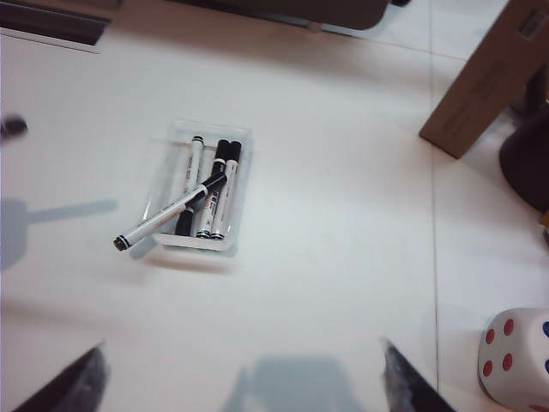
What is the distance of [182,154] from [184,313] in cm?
20.6

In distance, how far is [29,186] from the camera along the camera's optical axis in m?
0.460

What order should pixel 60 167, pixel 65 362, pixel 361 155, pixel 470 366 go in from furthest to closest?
pixel 361 155 > pixel 60 167 > pixel 470 366 > pixel 65 362

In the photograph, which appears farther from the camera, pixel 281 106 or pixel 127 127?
pixel 281 106

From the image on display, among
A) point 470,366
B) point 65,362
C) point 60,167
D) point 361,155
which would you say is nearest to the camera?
point 65,362

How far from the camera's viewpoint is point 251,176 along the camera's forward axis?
1.635ft

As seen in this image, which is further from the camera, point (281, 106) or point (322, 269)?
point (281, 106)

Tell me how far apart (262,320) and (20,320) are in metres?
0.238

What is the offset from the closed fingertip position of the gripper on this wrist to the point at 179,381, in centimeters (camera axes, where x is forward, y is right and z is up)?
(27.5, -8.5, -13.0)

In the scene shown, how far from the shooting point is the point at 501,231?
494 mm

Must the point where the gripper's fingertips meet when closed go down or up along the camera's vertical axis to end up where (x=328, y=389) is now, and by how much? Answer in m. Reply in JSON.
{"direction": "down", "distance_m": 0.142}

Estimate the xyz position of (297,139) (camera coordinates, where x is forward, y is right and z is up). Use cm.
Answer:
(53.7, 2.4, 9.0)

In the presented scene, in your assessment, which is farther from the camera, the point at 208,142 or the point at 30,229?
the point at 208,142

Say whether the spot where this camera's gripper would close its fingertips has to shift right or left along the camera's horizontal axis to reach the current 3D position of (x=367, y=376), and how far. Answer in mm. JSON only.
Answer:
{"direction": "right", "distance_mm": 96}

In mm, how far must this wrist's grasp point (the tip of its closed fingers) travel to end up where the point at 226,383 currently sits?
311

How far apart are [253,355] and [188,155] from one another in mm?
260

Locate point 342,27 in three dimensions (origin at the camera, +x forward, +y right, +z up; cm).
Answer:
(63.3, 10.2, 28.7)

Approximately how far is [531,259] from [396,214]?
169 millimetres

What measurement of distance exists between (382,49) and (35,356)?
63.8 centimetres

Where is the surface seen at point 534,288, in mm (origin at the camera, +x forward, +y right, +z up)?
(457, 298, -98)

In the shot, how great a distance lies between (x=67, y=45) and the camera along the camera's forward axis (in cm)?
58.7

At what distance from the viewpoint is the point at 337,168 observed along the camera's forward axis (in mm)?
519

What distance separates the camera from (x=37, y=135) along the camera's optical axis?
498 mm

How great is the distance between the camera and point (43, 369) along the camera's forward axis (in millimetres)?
364

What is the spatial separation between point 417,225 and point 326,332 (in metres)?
0.181

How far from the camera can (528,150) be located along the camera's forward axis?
506 mm

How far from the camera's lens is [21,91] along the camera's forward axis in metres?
0.532
